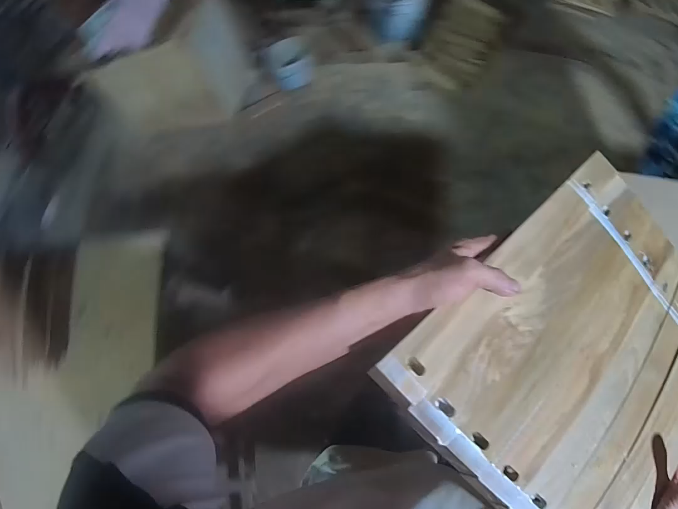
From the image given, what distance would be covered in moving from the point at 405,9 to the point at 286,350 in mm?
1705

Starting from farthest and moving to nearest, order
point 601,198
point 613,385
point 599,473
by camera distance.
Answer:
1. point 601,198
2. point 613,385
3. point 599,473

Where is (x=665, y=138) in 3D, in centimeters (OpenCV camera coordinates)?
(68.1, -28.1, 58.9)

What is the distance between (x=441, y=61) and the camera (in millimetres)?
1535

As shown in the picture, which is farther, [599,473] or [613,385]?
[613,385]

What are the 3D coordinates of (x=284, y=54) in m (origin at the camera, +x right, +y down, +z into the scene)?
(-0.300, -0.942, 1.660)

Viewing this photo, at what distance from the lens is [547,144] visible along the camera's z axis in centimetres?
133.8

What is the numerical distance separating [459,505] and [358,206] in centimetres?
125.2

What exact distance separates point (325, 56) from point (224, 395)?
5.476 feet

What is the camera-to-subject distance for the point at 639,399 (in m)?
0.310

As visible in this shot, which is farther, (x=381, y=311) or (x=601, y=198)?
(x=601, y=198)

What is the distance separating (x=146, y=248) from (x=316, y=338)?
1.442ft

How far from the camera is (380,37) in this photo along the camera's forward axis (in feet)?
5.107

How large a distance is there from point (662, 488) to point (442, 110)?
1520 mm

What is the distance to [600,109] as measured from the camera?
1307 mm

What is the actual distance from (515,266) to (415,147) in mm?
1196

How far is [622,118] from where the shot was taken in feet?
4.251

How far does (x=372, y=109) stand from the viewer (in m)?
1.536

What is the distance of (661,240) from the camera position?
410 mm

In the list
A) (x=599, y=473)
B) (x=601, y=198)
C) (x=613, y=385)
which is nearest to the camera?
(x=599, y=473)

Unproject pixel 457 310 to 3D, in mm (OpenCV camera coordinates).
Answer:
(107, 51, 335)

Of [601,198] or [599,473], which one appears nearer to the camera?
[599,473]

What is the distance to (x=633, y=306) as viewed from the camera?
35.9 cm
